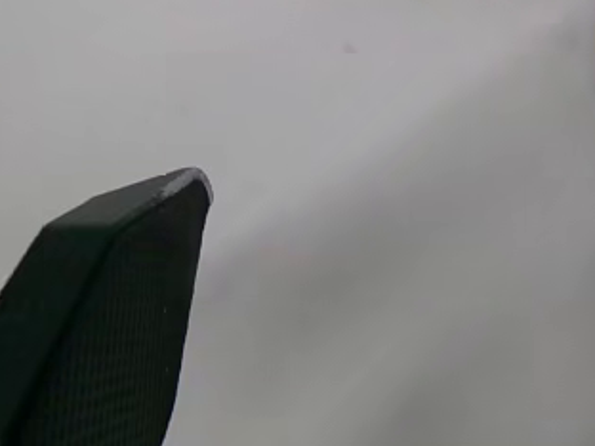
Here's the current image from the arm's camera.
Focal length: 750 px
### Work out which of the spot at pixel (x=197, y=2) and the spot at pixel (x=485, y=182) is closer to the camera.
the spot at pixel (x=485, y=182)

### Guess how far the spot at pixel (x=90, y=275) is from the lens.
approximately 3 inches

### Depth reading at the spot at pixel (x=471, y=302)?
approximately 6 inches

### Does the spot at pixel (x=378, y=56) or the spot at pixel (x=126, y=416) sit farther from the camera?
the spot at pixel (x=378, y=56)

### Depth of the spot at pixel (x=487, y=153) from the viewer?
approximately 6 inches

